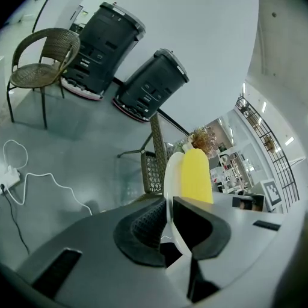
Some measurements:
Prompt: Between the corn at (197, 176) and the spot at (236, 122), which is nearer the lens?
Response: corn at (197, 176)

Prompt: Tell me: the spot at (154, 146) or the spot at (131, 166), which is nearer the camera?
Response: spot at (154, 146)

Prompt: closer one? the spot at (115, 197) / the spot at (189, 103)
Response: spot at (115, 197)

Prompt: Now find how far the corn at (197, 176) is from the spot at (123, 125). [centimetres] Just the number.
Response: 130.8

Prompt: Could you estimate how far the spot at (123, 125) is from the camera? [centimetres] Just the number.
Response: 125.1

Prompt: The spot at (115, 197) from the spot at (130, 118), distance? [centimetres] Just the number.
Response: 113.9

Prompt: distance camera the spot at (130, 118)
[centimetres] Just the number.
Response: 140.7

